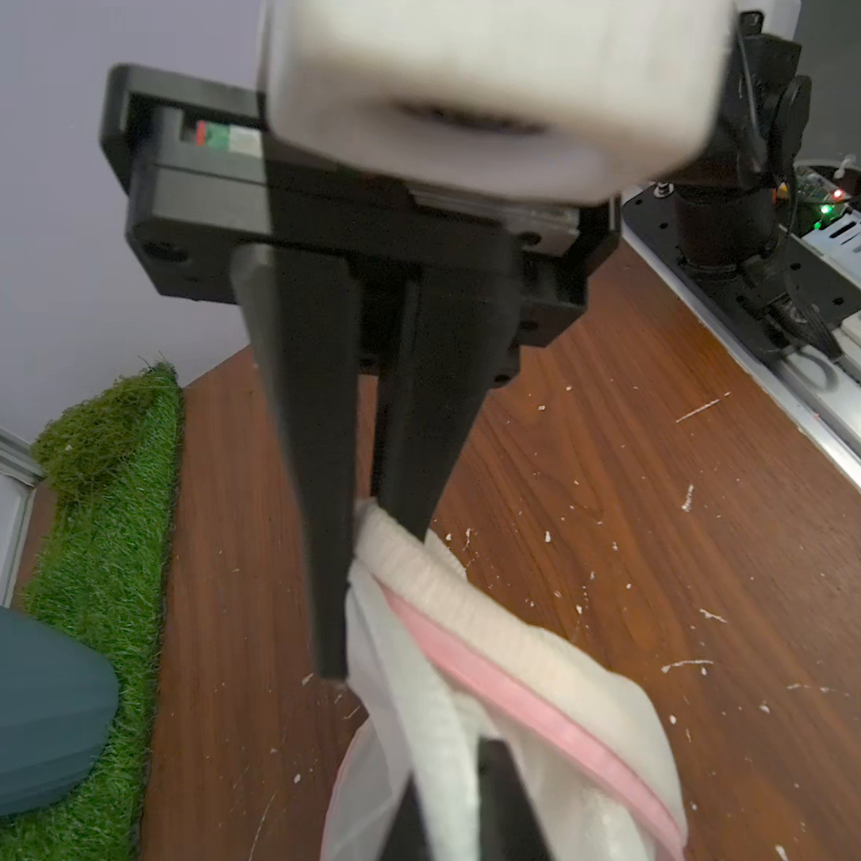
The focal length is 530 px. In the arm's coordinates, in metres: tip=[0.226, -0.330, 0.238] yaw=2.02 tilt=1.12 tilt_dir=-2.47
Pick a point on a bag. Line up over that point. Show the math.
Bag: pixel (518, 674)
Where the gripper would land: (457, 753)
Error right in the image ≈ 0.012 m
Error up in the image ≈ 0.011 m
Image right, in the arm's axes = (cos(yaw), sin(yaw)) = (cos(2.02), sin(2.02)) = (-0.434, 0.901)
Image up, in the arm's axes = (-sin(yaw), cos(yaw)) = (-0.901, -0.434)
Move = error right × image right + error up × image up = 0.012 × (-0.434, 0.901) + 0.011 × (-0.901, -0.434) = (-0.015, 0.006) m
Goal = tip + move = (0.226, -0.330) + (-0.015, 0.006) = (0.211, -0.324) m
Distance to move = √((-0.015)² + 0.006²) = 0.016 m
Lined up before the move (within 0.02 m)? 0.016 < 0.02, so yes
